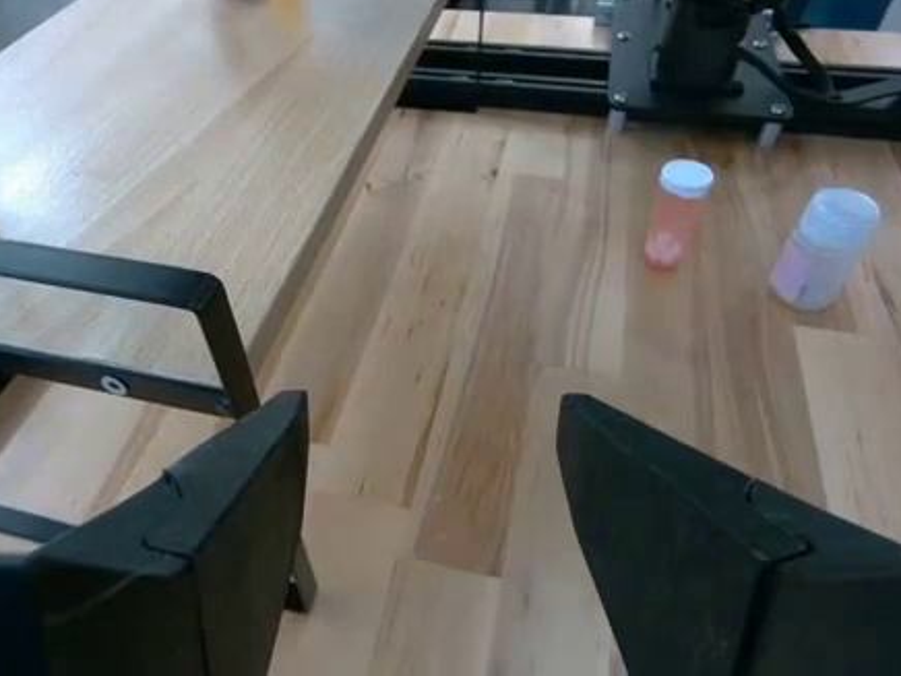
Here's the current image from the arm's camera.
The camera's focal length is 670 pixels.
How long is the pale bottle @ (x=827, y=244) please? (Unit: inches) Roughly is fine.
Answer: 3 inches
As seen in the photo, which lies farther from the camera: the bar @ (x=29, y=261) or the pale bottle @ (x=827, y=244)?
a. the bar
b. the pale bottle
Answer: b. the pale bottle
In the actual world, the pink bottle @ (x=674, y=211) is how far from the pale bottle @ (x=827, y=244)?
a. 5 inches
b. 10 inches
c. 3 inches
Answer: c. 3 inches
